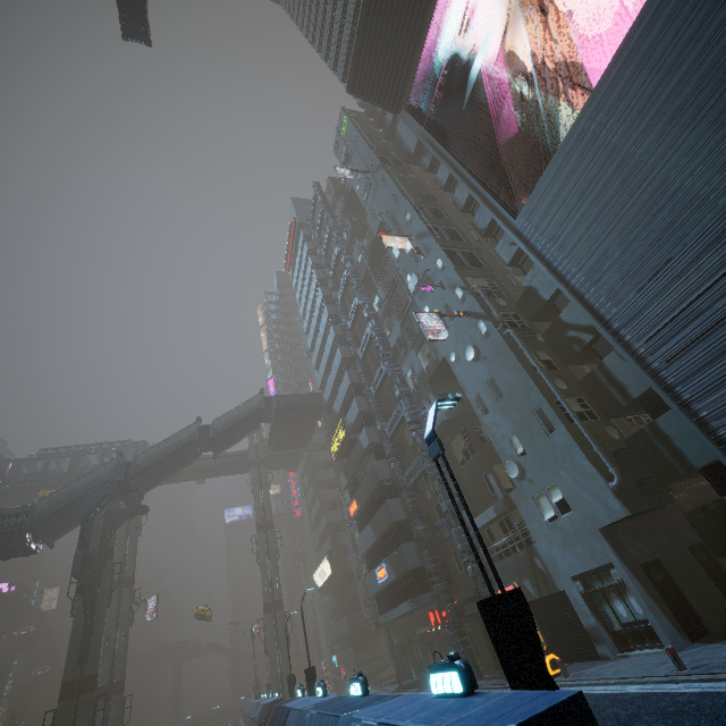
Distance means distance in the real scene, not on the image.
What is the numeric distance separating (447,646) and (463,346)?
69.0ft

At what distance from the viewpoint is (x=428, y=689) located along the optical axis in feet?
74.4

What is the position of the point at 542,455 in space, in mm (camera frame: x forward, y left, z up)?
(16781, -8312, -4274)

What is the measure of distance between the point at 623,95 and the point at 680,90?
174cm

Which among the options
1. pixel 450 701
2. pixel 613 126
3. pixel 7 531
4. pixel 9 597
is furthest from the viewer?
pixel 9 597

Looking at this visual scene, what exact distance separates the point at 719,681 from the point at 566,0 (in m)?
44.6

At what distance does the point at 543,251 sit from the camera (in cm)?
1453

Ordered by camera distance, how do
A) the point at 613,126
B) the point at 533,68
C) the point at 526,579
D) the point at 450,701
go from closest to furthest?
the point at 450,701
the point at 613,126
the point at 526,579
the point at 533,68

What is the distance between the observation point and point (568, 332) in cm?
1697

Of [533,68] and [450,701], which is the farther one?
[533,68]

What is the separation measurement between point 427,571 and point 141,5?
1535 inches

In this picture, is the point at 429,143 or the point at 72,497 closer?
the point at 429,143

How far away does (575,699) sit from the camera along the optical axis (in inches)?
148

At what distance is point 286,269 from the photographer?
5438 cm

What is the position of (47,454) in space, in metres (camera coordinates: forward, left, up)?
(49.09, 42.73, -12.35)

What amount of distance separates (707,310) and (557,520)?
10689 millimetres

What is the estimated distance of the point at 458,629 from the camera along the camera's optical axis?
20.6 metres

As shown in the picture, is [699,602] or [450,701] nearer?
[450,701]

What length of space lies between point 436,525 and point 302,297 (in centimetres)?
3432

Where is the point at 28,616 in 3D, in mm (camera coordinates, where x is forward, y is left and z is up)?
(72375, 66608, -50549)

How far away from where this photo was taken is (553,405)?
1638 centimetres

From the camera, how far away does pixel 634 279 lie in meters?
11.4

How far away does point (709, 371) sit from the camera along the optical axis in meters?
9.79
